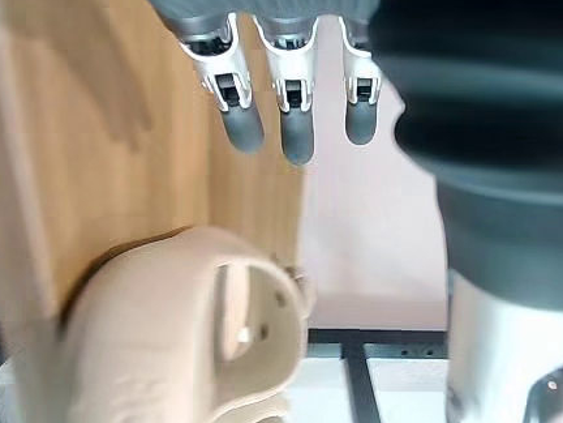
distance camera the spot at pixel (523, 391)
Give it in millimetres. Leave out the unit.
64
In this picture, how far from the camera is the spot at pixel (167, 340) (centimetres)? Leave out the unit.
11.0
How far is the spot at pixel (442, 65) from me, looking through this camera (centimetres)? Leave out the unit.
4.4
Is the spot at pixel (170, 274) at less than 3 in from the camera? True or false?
False
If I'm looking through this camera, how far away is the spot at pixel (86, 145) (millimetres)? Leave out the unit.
134
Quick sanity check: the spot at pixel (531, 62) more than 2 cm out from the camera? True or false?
True
